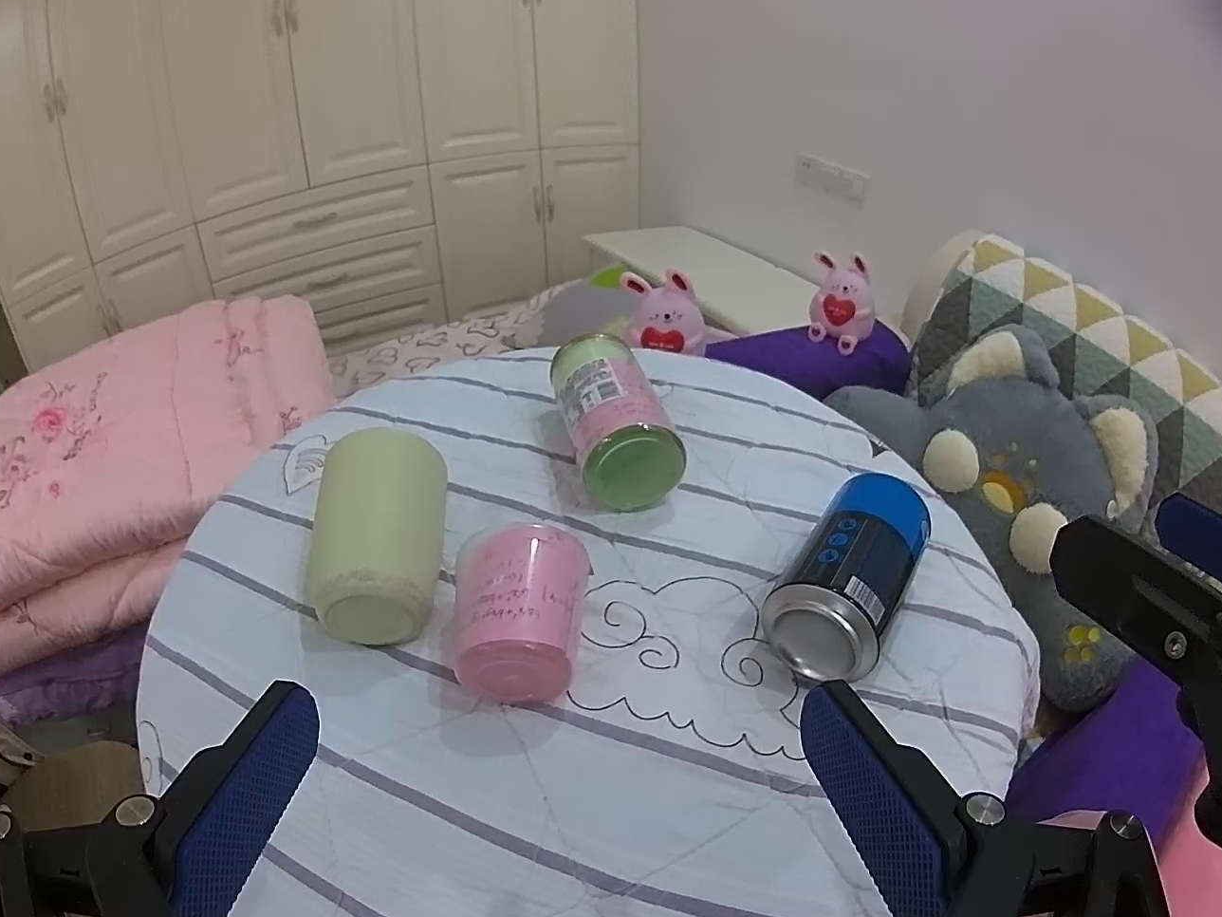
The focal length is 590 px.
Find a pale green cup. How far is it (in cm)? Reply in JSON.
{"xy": [378, 539], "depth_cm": 28.4}
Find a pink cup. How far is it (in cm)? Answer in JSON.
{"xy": [519, 613], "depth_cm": 25.2}
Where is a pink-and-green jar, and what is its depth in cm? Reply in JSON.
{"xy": [617, 423], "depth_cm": 34.4}
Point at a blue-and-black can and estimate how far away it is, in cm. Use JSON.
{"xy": [848, 590], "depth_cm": 24.0}
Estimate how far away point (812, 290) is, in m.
1.352
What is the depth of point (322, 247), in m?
1.696
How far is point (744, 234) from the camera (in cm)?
156.5
